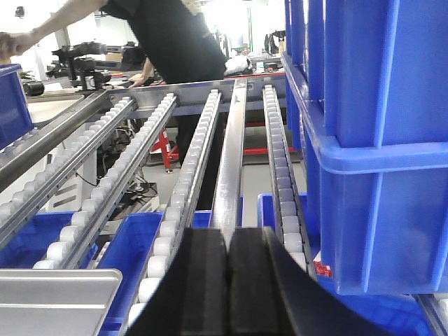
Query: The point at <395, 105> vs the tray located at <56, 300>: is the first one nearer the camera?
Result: Yes
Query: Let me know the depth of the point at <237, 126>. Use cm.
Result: 79.5 cm
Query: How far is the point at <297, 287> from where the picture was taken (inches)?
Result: 3.2 in
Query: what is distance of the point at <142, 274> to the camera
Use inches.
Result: 16.7 in
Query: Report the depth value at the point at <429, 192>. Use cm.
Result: 28.6 cm
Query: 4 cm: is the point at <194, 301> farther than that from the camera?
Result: Yes
